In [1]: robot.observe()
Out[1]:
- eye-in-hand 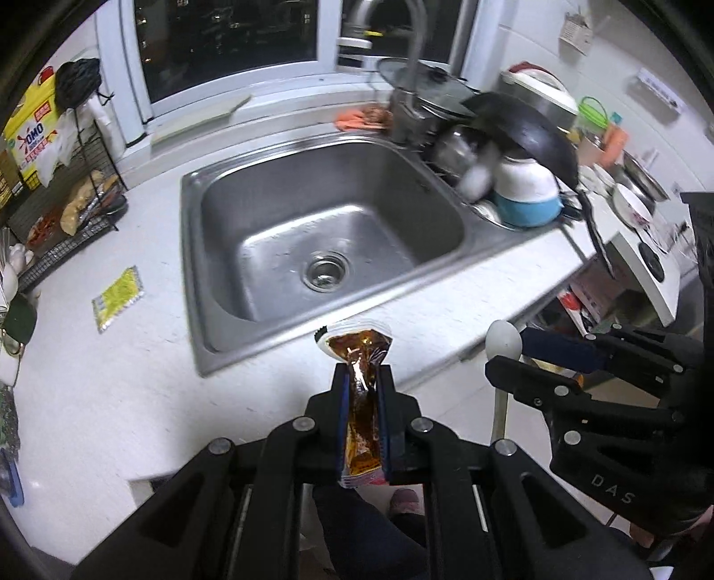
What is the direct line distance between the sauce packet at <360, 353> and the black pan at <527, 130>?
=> 46.8 cm
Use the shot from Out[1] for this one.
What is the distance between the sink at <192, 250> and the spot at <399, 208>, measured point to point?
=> 41.5 cm
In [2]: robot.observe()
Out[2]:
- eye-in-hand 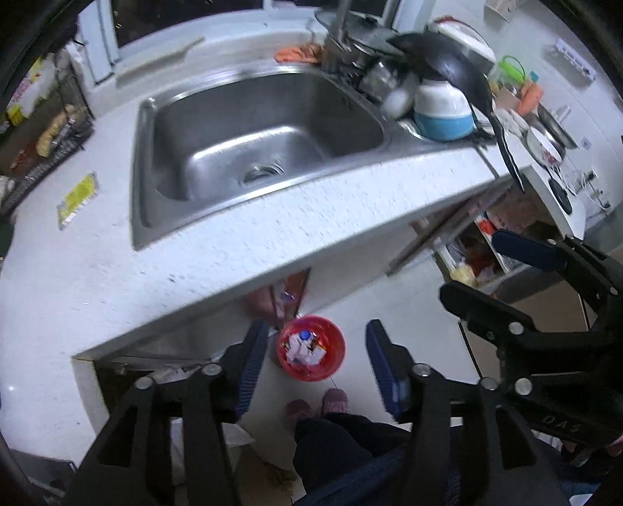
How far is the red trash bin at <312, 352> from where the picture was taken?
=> 83.7 cm
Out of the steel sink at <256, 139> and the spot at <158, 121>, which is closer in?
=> the spot at <158, 121>
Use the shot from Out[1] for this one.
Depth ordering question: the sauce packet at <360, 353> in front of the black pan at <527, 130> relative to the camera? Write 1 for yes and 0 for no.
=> 1
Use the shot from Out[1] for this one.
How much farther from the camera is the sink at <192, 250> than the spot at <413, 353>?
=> 4.2 cm
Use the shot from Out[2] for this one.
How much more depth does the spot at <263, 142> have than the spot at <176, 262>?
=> 33.9 cm
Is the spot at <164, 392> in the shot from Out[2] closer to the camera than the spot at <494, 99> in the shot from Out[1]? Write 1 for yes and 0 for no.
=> 1
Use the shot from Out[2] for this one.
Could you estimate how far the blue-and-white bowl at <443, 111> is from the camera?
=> 31.9 cm
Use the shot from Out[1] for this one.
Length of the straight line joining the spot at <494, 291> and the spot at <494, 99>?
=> 37.7 cm
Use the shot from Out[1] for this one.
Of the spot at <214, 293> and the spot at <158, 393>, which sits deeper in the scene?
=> the spot at <214, 293>
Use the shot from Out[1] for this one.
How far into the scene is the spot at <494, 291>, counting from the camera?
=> 32.4 cm
